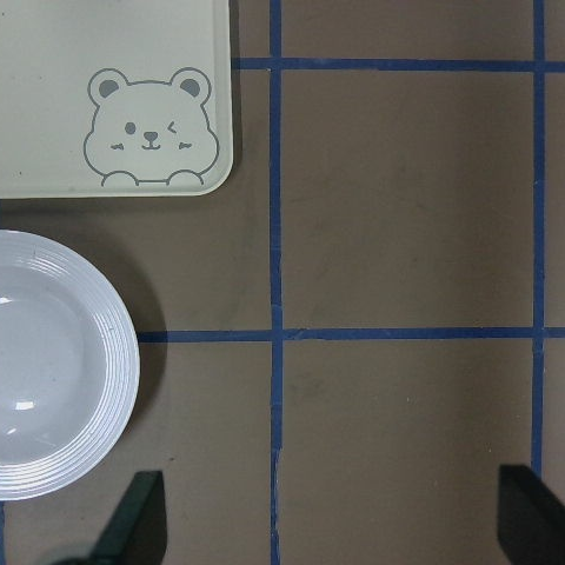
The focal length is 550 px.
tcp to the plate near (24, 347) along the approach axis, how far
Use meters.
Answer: 0.309
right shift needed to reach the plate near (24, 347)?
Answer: No.
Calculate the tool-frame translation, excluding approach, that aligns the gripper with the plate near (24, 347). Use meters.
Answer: left 0.240 / down 0.033
